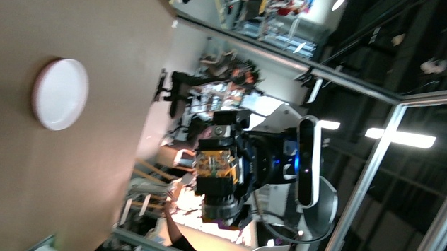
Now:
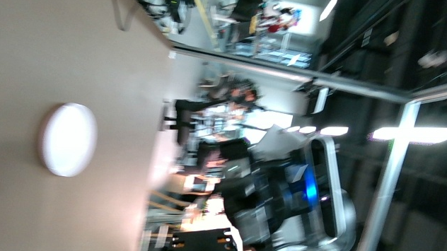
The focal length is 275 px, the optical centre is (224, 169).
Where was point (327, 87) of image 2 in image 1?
[323, 78]
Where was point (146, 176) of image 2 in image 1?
[136, 144]
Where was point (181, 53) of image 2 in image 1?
[184, 23]
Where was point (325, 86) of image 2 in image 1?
[322, 78]
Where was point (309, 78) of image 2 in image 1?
[308, 68]
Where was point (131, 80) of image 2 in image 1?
[131, 44]
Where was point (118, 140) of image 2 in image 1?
[111, 103]
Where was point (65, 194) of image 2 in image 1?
[53, 148]
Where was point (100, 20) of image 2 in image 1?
out of view
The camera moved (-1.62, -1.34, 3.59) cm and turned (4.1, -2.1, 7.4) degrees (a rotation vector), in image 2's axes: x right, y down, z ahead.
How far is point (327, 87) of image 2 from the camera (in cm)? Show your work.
In image 1: (323, 78)
Lens distortion: small
Without the rotation = (323, 78) rotated by (-4.1, 2.1, -7.4) degrees = (321, 86)
Shift in x = 321 - 327 = -6 px, too small to triangulate
Depth: about 124.5 cm
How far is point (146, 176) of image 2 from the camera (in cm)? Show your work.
In image 1: (136, 144)
Lens distortion: small
Without the rotation = (136, 144) rotated by (-4.1, 2.1, -7.4) degrees = (146, 175)
Shift in y = 175 - 176 = -1 px, too small to triangulate
Depth: about 141.3 cm
